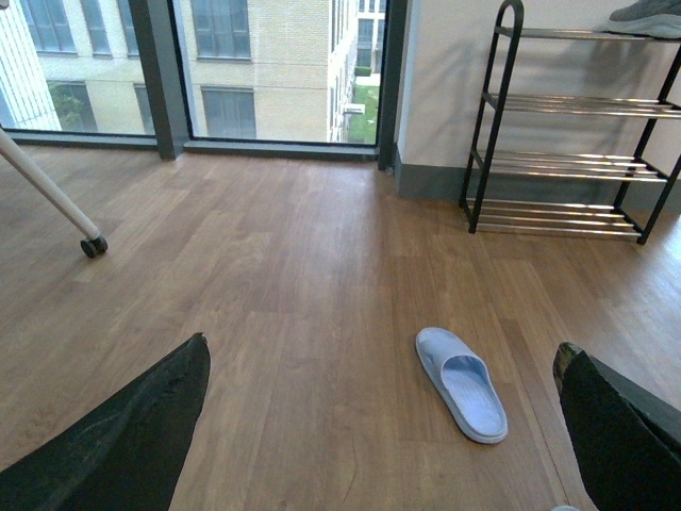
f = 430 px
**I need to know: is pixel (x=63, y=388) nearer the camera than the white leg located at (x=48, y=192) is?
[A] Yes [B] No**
A

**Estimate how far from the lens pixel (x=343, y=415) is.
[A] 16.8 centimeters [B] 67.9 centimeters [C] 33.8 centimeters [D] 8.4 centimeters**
B

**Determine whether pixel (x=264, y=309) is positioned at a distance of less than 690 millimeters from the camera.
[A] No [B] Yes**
A

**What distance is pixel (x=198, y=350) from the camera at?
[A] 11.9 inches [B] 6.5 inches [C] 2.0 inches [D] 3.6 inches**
D

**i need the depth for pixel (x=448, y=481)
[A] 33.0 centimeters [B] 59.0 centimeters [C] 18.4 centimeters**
B

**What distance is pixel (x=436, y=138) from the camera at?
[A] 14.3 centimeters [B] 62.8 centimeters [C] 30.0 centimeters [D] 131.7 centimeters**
D

